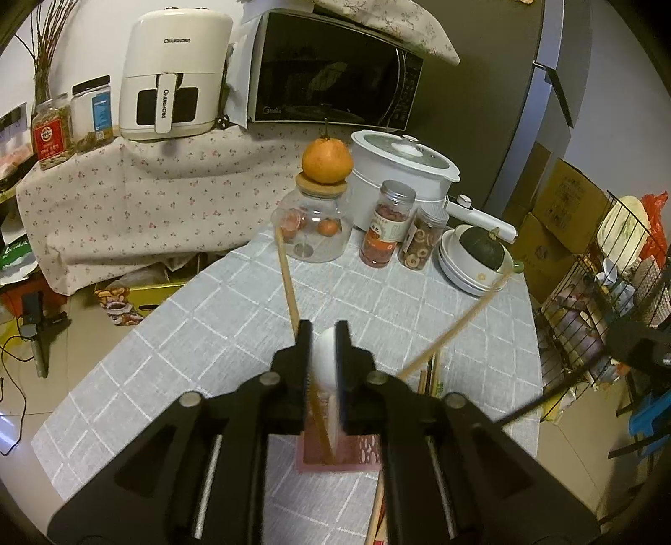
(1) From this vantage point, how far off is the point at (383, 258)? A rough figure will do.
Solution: 443 mm.
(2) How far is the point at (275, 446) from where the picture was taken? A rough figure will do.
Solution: 216 mm.
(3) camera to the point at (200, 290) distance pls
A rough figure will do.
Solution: 347 mm.
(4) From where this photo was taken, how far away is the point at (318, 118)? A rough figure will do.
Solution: 510 mm.
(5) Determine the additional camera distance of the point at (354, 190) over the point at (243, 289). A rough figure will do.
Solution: 120 mm.
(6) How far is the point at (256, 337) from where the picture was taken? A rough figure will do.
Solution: 313 mm.
